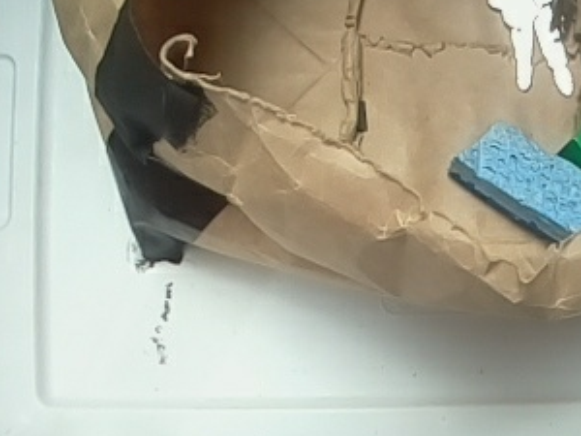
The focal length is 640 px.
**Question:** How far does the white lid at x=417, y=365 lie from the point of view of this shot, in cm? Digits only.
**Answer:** 26.3

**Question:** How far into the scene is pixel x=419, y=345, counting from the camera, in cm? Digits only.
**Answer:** 26.5

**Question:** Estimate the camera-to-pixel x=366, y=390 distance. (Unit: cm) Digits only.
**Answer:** 26.3

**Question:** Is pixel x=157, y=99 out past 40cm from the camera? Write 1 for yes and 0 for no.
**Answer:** 0

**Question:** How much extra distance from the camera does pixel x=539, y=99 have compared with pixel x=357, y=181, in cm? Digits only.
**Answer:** 10.9

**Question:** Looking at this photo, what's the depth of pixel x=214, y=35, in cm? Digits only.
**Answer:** 30.4

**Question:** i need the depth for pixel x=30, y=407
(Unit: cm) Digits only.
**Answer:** 27.5

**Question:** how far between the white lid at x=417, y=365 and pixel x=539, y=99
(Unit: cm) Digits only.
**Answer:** 13.1

